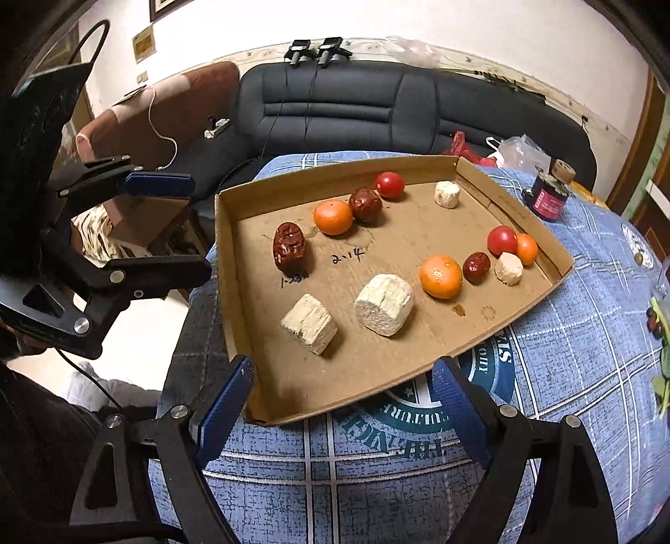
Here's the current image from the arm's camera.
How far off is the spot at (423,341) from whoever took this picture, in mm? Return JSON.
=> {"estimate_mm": 172}
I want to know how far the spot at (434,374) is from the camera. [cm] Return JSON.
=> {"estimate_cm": 11.1}
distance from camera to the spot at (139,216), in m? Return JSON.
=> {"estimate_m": 0.738}
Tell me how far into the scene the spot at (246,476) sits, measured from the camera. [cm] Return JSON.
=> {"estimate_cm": 11.9}
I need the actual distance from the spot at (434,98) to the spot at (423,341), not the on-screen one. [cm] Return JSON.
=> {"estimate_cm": 108.4}
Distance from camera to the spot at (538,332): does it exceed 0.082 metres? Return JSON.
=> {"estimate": true}
